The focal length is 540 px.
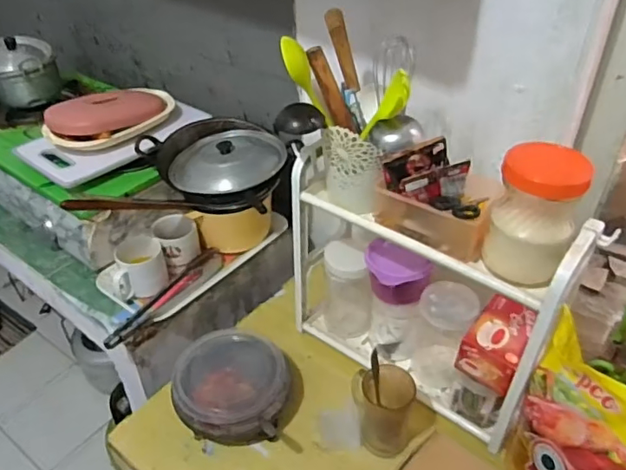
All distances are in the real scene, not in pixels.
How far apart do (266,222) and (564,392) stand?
2.151ft

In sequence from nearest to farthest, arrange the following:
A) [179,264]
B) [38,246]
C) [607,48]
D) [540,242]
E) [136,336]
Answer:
[540,242] < [607,48] < [136,336] < [179,264] < [38,246]

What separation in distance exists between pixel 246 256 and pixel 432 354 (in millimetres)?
430

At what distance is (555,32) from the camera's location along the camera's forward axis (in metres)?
0.709

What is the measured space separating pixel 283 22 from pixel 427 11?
29.7cm

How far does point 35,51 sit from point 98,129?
1.511ft

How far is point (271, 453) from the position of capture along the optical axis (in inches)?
33.00

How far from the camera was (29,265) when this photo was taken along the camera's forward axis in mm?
1138

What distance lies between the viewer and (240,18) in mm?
1083

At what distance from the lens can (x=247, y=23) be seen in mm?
1076

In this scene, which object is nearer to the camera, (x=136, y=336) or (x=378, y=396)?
(x=378, y=396)

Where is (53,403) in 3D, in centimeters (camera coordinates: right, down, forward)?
(-87.0, 56.5, 180.1)

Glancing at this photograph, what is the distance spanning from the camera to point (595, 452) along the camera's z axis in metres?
0.629

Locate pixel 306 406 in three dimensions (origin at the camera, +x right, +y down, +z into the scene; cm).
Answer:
(-1.1, 28.7, 90.1)

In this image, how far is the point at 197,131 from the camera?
1.129m

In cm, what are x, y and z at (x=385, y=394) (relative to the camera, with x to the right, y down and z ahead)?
(11.1, 24.5, 82.2)

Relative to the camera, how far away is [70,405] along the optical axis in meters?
1.771

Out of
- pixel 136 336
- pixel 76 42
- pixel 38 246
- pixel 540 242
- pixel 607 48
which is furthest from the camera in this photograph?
pixel 76 42

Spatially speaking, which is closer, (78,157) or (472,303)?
(472,303)

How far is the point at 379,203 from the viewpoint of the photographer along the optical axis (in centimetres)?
76.9

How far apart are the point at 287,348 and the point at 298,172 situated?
14.24 inches

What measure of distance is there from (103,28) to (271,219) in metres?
0.753
